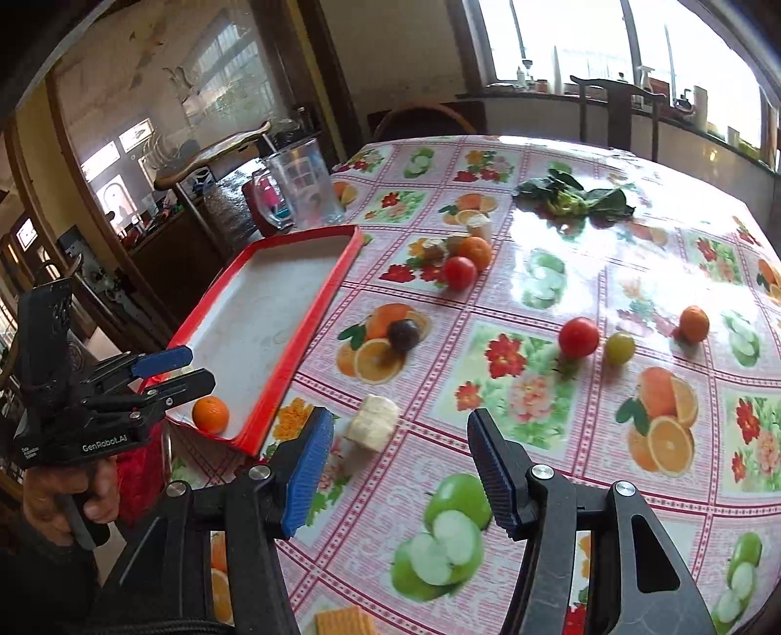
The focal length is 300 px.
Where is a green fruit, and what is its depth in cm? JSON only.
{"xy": [459, 492], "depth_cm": 16.6}
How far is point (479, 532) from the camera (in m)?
0.15
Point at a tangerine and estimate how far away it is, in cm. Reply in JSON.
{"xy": [210, 411], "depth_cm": 21.7}
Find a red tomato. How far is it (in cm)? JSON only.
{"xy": [579, 336], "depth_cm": 19.2}
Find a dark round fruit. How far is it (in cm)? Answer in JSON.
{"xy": [402, 331], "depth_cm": 24.0}
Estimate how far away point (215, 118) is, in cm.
100.0
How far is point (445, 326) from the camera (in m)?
0.26
